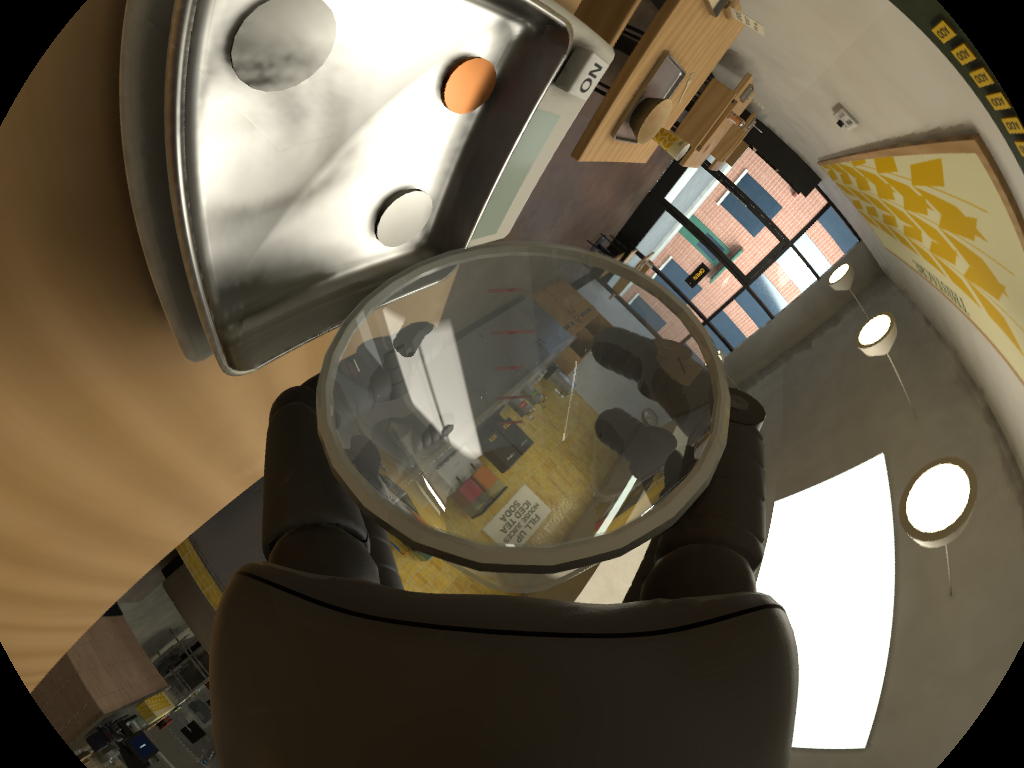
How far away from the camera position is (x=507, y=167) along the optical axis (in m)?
0.13

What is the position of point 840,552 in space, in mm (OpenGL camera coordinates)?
(2312, -1186, -1426)

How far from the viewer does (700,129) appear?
120.0 cm

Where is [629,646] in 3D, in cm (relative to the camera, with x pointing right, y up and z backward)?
(1.2, -2.6, -2.6)

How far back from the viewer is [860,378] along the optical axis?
237.6cm

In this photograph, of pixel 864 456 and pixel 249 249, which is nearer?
pixel 249 249

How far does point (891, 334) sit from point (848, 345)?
92.58 inches

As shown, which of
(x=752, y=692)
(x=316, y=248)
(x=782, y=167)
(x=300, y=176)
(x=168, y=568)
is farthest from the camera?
(x=782, y=167)

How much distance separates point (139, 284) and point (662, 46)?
1.11 metres

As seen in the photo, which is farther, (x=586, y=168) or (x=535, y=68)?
(x=586, y=168)

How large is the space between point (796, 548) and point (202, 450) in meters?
3.24

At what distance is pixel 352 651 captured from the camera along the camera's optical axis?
0.080 feet

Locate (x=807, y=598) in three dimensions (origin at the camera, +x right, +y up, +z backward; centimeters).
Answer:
(202.3, -146.9, -141.1)

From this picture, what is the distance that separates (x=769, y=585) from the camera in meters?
1.82

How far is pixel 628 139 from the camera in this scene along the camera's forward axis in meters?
0.91

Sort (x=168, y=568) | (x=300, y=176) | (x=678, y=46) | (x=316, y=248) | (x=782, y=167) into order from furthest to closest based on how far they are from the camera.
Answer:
(x=782, y=167) → (x=168, y=568) → (x=678, y=46) → (x=316, y=248) → (x=300, y=176)

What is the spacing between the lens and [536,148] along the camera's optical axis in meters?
0.14

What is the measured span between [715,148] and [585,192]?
1.37m

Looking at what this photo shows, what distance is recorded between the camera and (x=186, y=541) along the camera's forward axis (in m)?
1.54

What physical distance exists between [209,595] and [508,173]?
9.815ft

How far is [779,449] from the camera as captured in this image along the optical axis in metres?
3.08

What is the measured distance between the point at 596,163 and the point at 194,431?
3.35 metres

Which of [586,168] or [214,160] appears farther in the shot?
[586,168]
